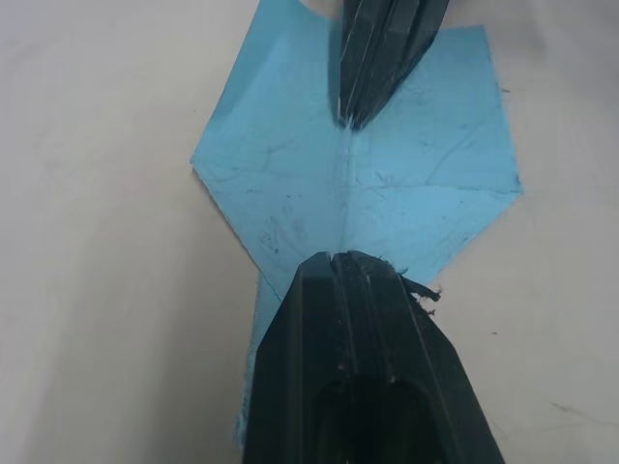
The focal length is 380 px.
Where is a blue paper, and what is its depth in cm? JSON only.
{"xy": [400, 190], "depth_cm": 11.0}
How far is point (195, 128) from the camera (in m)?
0.119
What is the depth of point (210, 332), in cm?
9.2
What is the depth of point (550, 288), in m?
0.095
